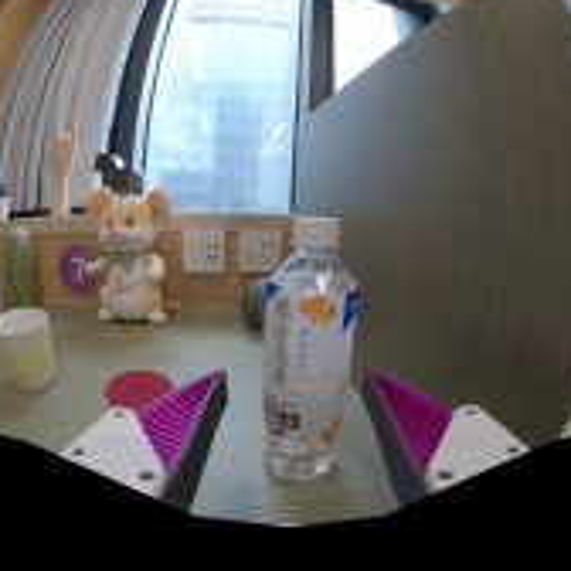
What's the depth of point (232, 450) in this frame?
Estimated at 0.252m.
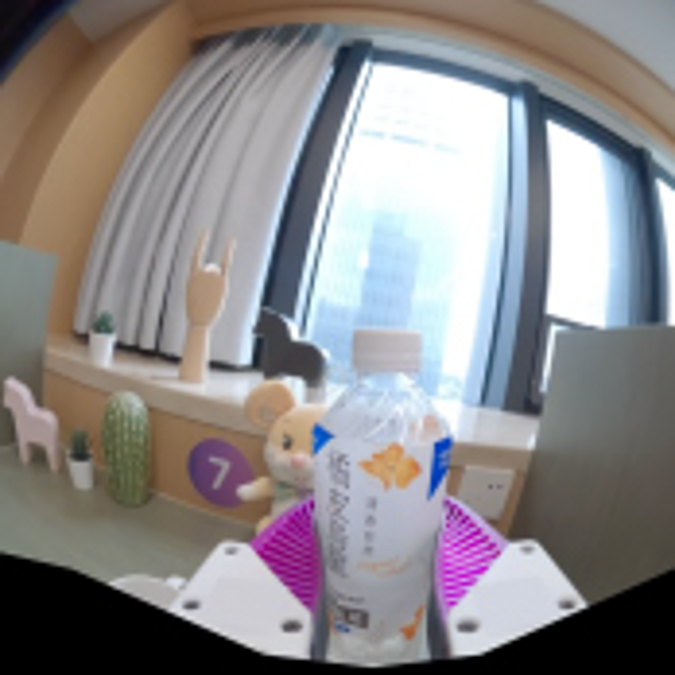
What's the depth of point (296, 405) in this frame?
Estimated at 0.430m.
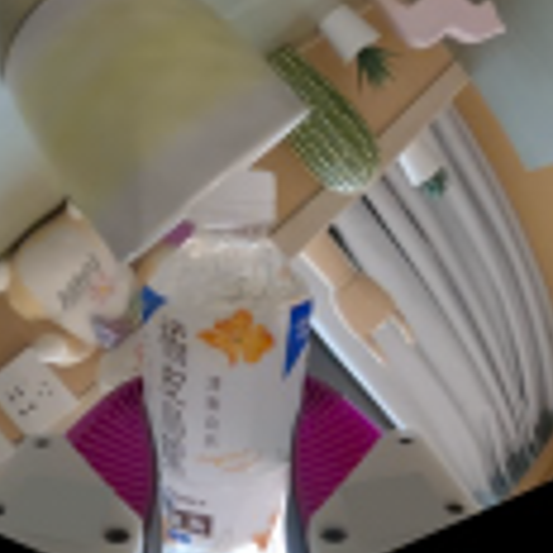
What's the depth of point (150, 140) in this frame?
Estimated at 0.104m.
